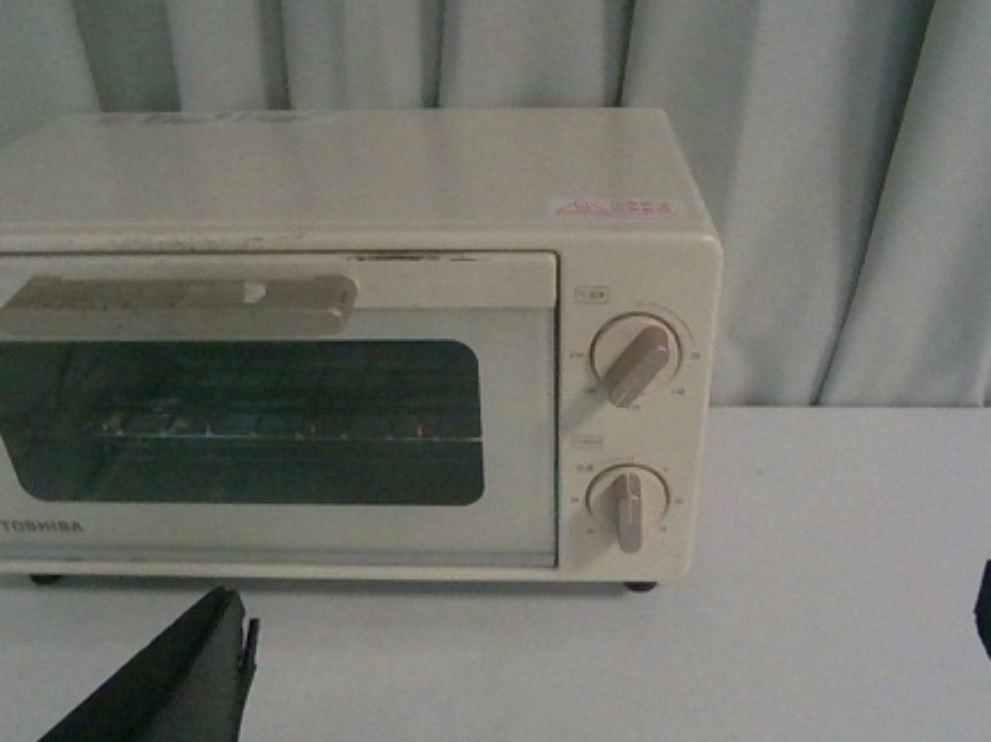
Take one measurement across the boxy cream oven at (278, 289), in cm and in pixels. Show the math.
Actual size ≈ 25.6 cm
Edges: (278, 113), (278, 575)
Apparent size = 575 − 113 = 462 px
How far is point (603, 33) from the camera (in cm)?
50.8
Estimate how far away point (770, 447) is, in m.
0.60
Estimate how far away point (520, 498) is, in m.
0.42
